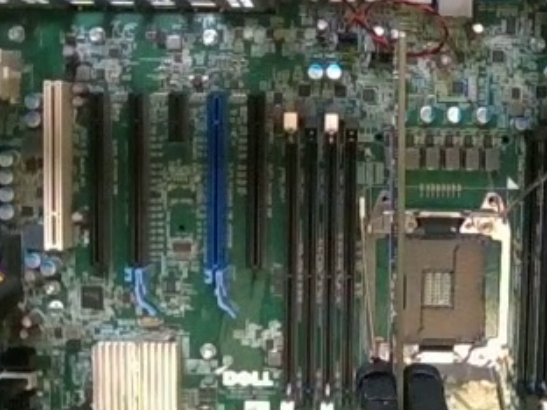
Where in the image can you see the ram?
(400, 184)

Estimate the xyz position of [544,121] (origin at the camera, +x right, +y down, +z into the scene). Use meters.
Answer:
(0.140, -0.043, 0.344)

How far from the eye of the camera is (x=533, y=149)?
1.142 feet

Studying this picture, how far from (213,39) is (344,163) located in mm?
94

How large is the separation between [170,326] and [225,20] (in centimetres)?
16.4

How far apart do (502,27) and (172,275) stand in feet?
0.711

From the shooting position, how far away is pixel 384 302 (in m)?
0.362

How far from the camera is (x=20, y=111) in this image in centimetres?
37.2

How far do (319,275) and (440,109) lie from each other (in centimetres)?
10.8

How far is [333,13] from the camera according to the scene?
13.93 inches

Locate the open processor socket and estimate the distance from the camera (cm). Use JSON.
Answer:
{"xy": [447, 284], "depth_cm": 35.8}

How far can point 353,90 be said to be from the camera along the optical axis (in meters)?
0.357

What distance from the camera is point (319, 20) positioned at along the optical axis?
0.344 meters

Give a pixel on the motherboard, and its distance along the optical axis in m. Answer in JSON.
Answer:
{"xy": [149, 288], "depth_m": 0.373}

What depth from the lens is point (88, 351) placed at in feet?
1.245

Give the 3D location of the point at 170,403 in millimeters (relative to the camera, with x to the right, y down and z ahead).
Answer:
(-53, 104, 371)

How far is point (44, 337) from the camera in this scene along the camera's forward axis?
0.380m
